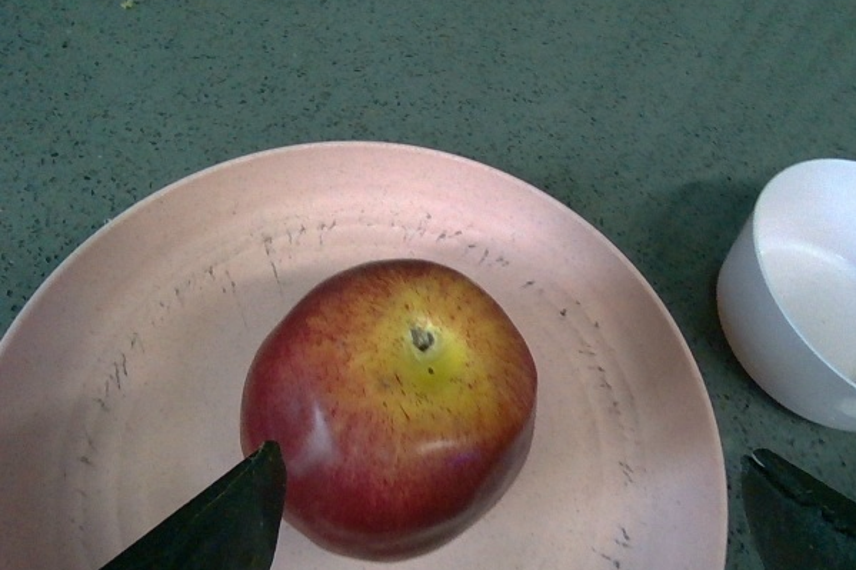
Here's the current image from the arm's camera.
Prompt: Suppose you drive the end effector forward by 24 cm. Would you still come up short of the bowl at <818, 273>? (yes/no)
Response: no

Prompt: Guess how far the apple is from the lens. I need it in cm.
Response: around 12.5 cm

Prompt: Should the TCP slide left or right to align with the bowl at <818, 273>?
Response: right

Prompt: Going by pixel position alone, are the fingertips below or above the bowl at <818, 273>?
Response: below

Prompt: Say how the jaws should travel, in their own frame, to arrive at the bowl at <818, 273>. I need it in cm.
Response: 16.1 cm to the right / 3.3 cm down / 16.9 cm forward

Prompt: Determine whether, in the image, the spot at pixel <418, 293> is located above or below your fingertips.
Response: above

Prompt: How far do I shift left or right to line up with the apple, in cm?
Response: 2.3 cm to the left

